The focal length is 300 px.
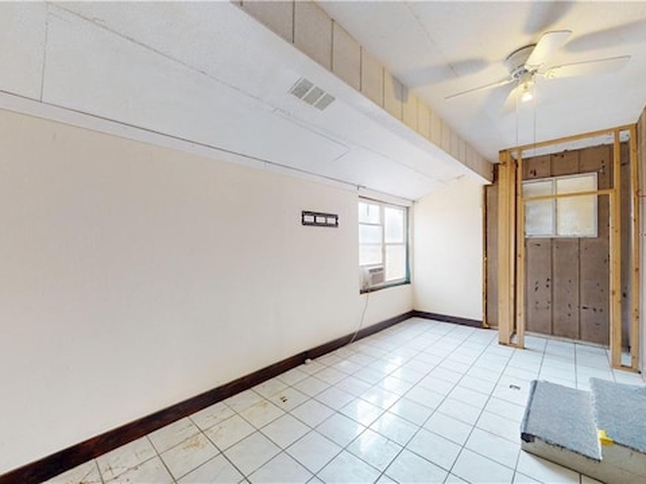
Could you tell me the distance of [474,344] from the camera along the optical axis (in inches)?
164

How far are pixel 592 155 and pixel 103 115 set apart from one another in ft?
18.4

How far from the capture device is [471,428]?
90.8 inches

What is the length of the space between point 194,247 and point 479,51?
2.57 m

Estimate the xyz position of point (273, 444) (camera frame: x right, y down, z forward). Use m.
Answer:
(-0.36, 1.42, 2.09)

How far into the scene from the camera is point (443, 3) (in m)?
1.65

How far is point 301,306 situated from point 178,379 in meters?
1.46

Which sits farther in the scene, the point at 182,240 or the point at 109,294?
the point at 182,240

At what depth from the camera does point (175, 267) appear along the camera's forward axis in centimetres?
240

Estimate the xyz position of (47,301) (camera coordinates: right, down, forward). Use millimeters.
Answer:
(-1692, 365, 1792)

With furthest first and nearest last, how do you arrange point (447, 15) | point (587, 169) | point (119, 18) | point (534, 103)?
1. point (587, 169)
2. point (534, 103)
3. point (447, 15)
4. point (119, 18)

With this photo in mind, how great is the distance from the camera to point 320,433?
2218 mm

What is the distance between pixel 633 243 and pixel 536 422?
2.52 m

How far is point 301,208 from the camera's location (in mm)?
3486

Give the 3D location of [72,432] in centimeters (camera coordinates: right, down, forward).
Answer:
(-160, 121, 187)

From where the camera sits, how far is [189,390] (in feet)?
8.07

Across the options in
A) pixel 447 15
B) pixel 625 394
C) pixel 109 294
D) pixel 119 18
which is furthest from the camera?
pixel 625 394

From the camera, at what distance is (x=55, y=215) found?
182 cm

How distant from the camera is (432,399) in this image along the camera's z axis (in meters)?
2.70

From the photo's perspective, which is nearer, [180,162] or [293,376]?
[180,162]

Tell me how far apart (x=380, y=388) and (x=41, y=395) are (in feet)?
8.43

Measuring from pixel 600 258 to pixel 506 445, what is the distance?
342cm

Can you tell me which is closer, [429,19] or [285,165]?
[429,19]
